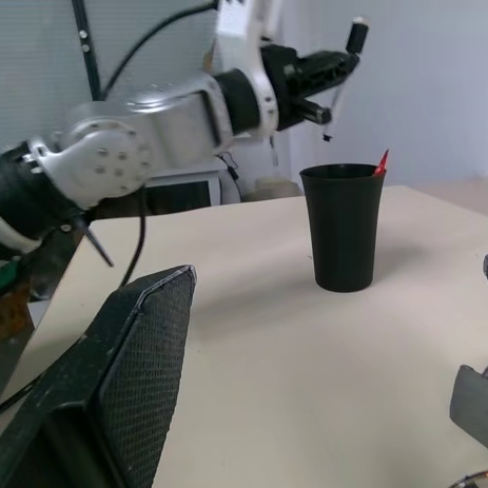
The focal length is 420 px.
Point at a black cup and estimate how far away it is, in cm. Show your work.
Location: (339, 237)
Edge pixels: (310, 228), (376, 228)
Size in the image = 376 − 310 = 66 px
Real size ≈ 6.5 cm
Depth = focal length × real size / size in the image = 420 × 6.5 / 66 = 41.4 cm
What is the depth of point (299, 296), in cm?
40.4
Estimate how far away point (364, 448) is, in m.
0.230
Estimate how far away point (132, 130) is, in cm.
26.7
